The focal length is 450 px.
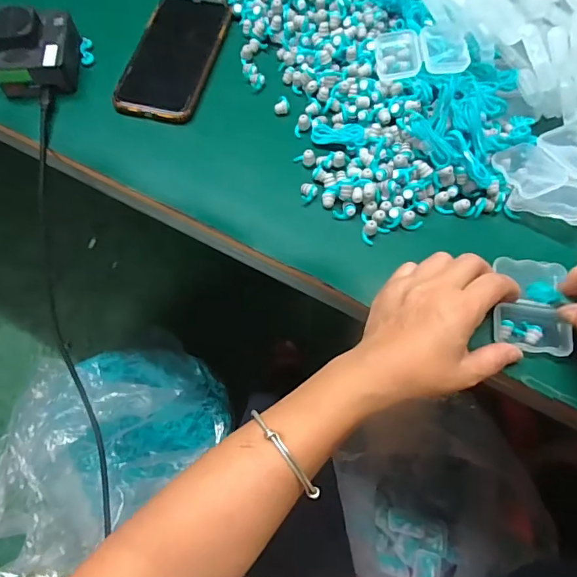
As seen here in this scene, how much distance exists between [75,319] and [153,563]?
98.8 centimetres

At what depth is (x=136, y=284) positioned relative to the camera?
1.181 meters

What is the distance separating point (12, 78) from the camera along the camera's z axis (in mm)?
423

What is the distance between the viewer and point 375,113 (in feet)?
1.355

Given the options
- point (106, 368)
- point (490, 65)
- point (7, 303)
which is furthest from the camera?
point (7, 303)

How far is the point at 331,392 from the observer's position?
29.3 cm

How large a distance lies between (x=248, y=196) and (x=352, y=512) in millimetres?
480

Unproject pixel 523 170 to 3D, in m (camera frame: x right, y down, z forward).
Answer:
(0.202, -0.100, 0.408)

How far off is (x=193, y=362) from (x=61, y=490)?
1.012ft

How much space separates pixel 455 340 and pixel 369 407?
0.242 feet

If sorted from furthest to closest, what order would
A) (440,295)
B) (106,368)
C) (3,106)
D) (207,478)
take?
(106,368), (3,106), (440,295), (207,478)

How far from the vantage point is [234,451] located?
0.275 metres

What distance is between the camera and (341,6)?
0.444 metres

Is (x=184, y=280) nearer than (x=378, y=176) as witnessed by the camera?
No

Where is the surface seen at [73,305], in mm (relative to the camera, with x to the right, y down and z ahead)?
(-551, 44, 1112)

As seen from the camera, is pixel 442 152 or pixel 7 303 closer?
pixel 442 152

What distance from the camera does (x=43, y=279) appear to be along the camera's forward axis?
1118 millimetres

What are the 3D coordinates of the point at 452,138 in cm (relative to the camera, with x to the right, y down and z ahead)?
(13.3, -12.1, 38.4)

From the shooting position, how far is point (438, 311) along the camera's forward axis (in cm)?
30.7

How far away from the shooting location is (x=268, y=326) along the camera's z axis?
3.460ft

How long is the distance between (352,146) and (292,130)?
0.213 ft

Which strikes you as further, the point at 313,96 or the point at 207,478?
the point at 313,96

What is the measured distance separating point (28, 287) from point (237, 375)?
1.916 ft
